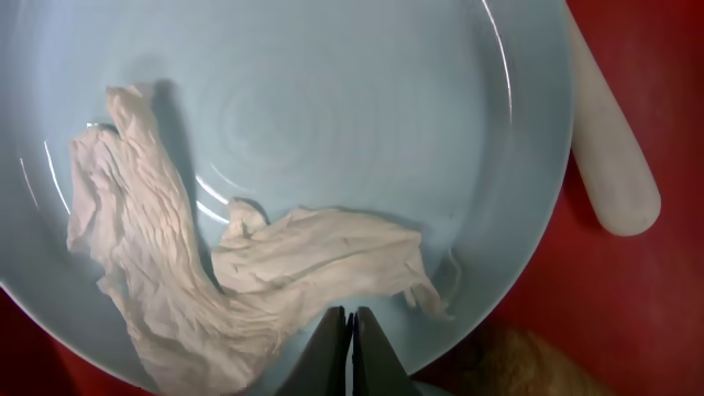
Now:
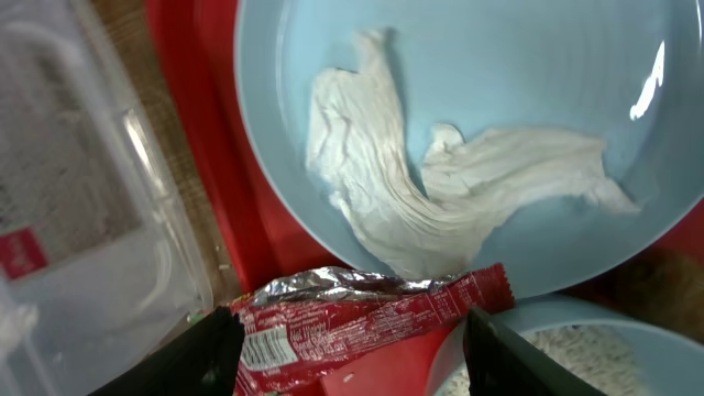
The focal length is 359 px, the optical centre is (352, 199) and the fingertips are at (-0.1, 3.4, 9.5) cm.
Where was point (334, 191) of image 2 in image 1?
[103, 279]
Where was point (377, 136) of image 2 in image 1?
[153, 214]
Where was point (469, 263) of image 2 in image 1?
[256, 376]
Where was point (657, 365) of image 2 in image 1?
out of view
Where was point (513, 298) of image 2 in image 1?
out of view
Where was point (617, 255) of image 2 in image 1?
[443, 346]
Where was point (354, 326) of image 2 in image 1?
out of view
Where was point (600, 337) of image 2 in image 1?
out of view
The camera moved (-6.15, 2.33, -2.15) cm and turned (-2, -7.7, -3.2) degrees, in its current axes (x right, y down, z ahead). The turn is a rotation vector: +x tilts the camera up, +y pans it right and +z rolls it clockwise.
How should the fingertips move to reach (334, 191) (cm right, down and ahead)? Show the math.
In image 1: (103, 279)
Lens distortion: small
Corrected for the turn = (103, 279) rotated by (2, 7.7, 3.2) degrees = (167, 249)
Shift in x = 167 - 334 = -167 px
Pixels from centre = 167 - 352 = -185 px
Depth = (focal length * move right - pixels from centre * move ahead) / shift = (359 * (-6.15) - (-185) * (-2.15)) / (-167) = (-2207.85 - 397.75) / (-167) = -2605.6 / (-167) = 15.6 cm
Right of the camera = (x - centre x) * depth / focal length = (334 - 352) * 15.6 / 359 = -0.8 cm
Down from the camera = (y - centre y) * depth / focal length = (191 - 199) * 15.6 / 359 = -0.3 cm
Offset = (right, down, depth) - fingertips = (-0.8, -0.3, 15.6) - (-0.1, 3.4, 9.5) = (-0.7, -3.7, 6.1) cm
If I closed now, would that point be between the fingertips? no
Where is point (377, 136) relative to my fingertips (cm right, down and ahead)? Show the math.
In image 1: (153, 214)
Lens distortion: small
Corrected for the turn = (153, 214) rotated by (2, 7.7, 3.2) degrees = (212, 192)
Shift in x = 212 - 377 = -165 px
Pixels from centre = 212 - 352 = -140 px
Depth = (focal length * move right - pixels from centre * move ahead) / shift = (359 * (-6.15) - (-140) * (-2.15)) / (-165) = (-2207.85 - 301) / (-165) = -2508.85 / (-165) = 15.2 cm
Right of the camera = (x - centre x) * depth / focal length = (377 - 352) * 15.2 / 359 = 1.1 cm
Down from the camera = (y - centre y) * depth / focal length = (136 - 199) * 15.2 / 359 = -2.7 cm
Offset = (right, down, depth) - fingertips = (1.1, -2.7, 15.2) - (-0.1, 3.4, 9.5) = (1.2, -6.1, 5.7) cm
If I closed now, would that point be between the fingertips? no
